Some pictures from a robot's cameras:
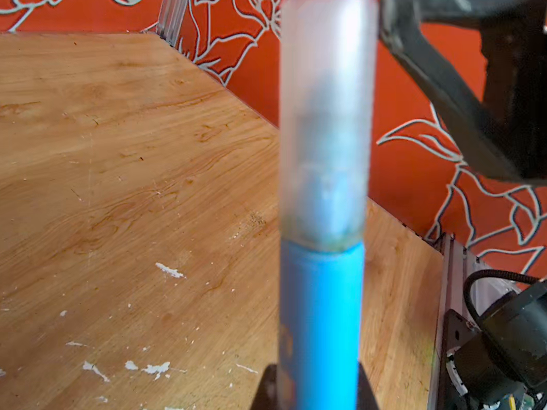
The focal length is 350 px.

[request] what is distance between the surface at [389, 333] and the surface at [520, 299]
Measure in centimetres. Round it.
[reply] approx. 15 cm
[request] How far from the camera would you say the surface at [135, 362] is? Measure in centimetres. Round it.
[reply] approx. 29 cm
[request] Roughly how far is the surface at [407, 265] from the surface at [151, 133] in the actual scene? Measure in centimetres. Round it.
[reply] approx. 42 cm
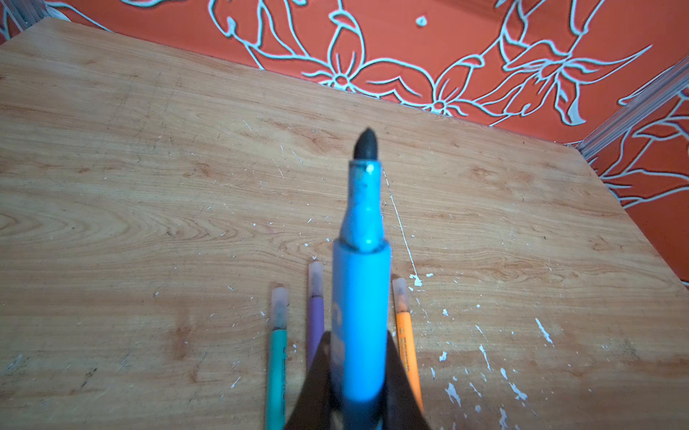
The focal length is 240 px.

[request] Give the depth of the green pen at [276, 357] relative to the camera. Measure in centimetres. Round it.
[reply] approx. 21 cm
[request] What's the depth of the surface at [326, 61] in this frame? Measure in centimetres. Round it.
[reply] approx. 48 cm
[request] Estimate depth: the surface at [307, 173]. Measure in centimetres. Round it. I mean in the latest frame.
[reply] approx. 34 cm
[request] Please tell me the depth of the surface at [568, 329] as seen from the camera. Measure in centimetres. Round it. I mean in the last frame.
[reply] approx. 32 cm
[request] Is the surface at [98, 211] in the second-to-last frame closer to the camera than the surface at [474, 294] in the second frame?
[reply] no
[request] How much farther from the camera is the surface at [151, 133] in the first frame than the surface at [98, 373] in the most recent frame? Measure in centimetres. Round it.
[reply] 31 cm
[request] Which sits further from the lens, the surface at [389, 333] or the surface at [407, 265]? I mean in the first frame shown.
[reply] the surface at [407, 265]
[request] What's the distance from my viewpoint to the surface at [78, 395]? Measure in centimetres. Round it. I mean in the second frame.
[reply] approx. 17 cm
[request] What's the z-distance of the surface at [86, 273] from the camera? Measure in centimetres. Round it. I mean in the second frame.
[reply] approx. 21 cm
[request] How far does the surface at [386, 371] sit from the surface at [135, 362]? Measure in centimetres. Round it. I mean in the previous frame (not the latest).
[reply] approx. 26 cm
